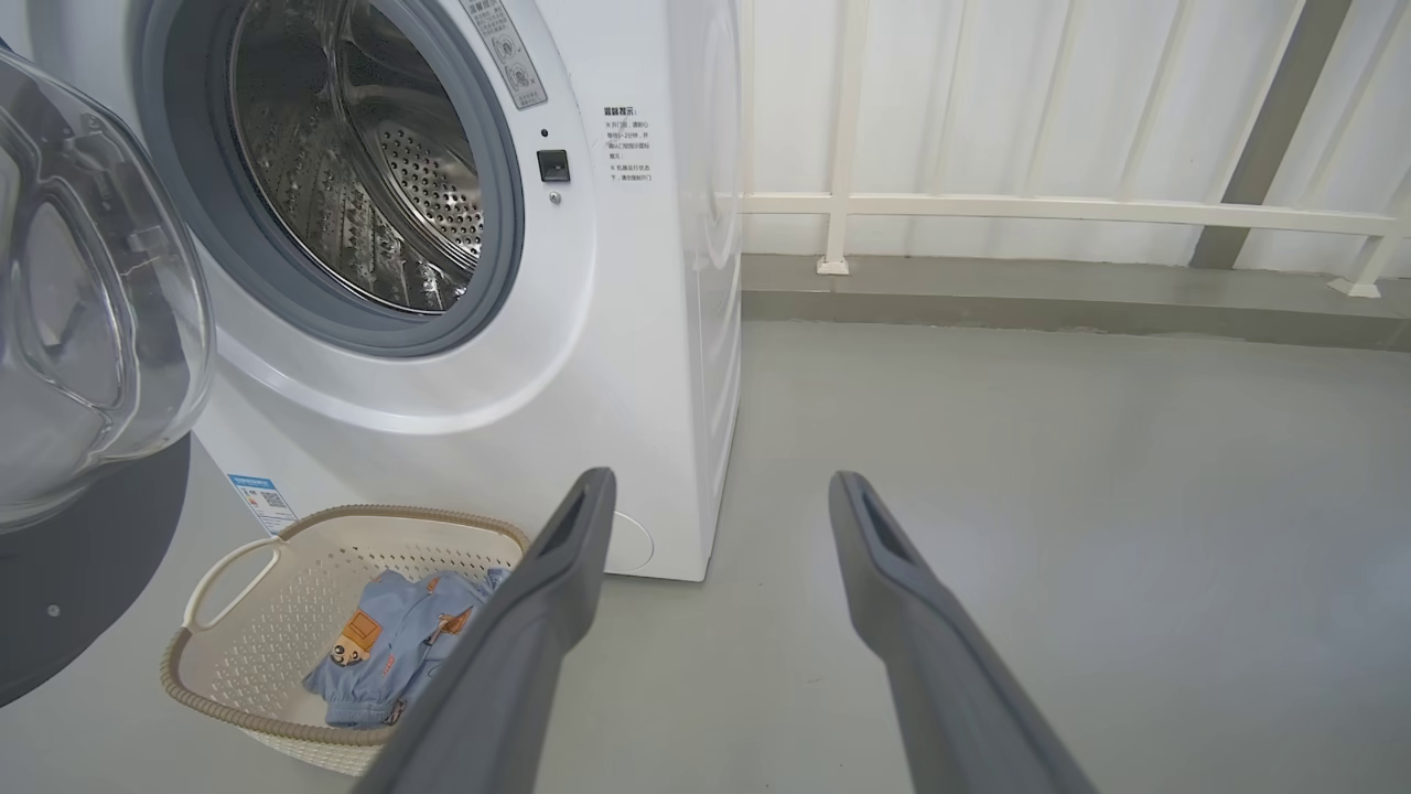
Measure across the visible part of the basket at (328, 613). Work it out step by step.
Real span ~ 22.1 cm
Opposite edges: (244, 730), (404, 509)
Apparent span = sqrt((404 - 244)**2 + (730 - 509)**2) = 273 px
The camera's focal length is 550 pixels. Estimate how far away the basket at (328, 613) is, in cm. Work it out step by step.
Depth = focal length * real span / apparent span = 550 * 22.1 / 273 = 44.5 cm
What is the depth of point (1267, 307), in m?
1.015
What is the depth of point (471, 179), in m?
0.660
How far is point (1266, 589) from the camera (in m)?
0.577
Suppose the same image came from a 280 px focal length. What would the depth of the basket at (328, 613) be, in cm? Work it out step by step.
Depth = focal length * real span / apparent span = 280 * 22.1 / 273 = 22.7 cm
